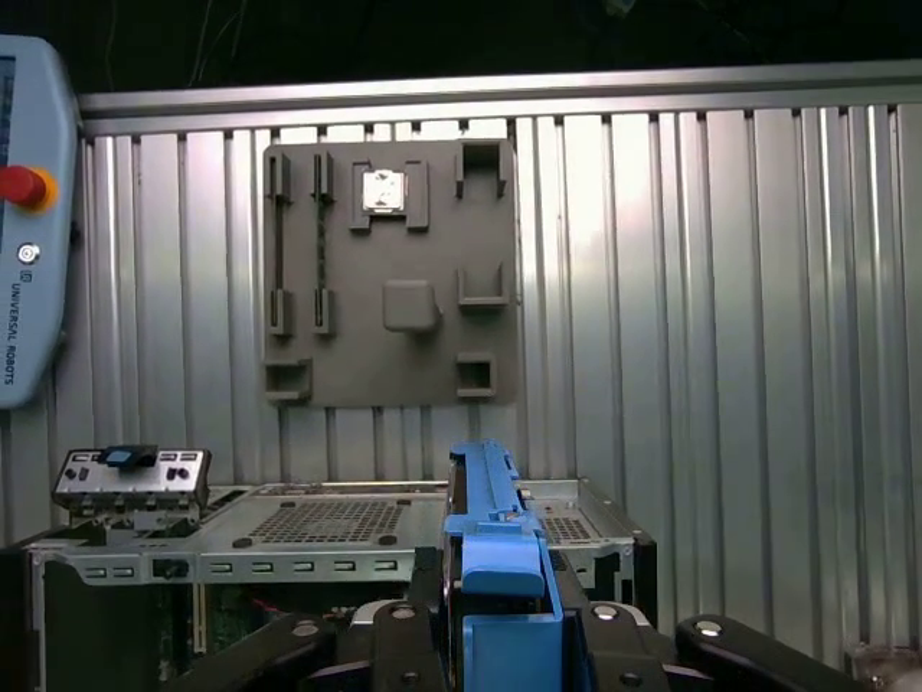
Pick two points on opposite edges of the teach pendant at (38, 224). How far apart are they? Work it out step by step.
Physical size: about 27.4 cm
Edges: (38, 39), (38, 385)
Size in pixels = 385 - 39 = 346 px
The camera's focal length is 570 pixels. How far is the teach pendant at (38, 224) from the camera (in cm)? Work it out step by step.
Distance = focal length * physical size / size in pixels = 570 * 27.4 / 346 = 45.1 cm
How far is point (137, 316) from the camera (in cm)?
48.0
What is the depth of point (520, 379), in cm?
47.5
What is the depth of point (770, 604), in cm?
47.0
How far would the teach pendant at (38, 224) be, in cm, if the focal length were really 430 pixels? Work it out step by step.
Distance = focal length * physical size / size in pixels = 430 * 27.4 / 346 = 34.1 cm
